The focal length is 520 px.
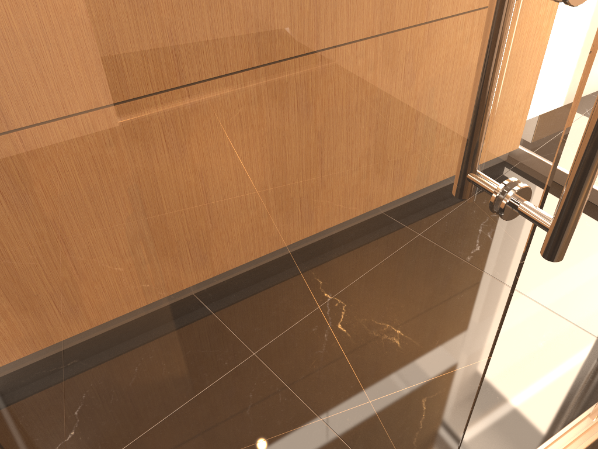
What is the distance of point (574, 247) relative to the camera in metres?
2.37

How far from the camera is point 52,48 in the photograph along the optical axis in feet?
0.86

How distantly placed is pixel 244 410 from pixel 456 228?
0.99 feet

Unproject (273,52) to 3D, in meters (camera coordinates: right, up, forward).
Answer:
(-0.02, 0.11, 0.33)

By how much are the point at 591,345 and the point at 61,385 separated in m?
2.04

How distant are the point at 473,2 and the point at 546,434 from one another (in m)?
1.68

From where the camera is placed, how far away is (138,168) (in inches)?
12.8

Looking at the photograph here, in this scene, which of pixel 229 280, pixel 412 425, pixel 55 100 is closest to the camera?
pixel 55 100

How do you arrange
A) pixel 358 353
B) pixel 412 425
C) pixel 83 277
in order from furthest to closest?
pixel 412 425 → pixel 358 353 → pixel 83 277

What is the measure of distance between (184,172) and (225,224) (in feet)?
0.20

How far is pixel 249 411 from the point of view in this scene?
1.80ft

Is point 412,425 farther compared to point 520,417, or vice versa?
point 520,417

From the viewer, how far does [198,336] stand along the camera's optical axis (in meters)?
0.44

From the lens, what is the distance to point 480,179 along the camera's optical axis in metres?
0.54

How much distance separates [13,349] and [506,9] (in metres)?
0.45

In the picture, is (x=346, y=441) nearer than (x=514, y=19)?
No

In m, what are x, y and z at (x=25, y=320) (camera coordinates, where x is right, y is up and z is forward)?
(-0.18, -0.06, 0.34)

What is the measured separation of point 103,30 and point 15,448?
0.32m

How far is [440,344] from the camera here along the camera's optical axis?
717 millimetres

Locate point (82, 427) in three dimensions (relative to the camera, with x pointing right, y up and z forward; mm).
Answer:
(-179, -167, 427)

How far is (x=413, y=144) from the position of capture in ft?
1.49

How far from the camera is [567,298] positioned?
2132mm

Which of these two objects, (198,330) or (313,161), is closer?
(313,161)
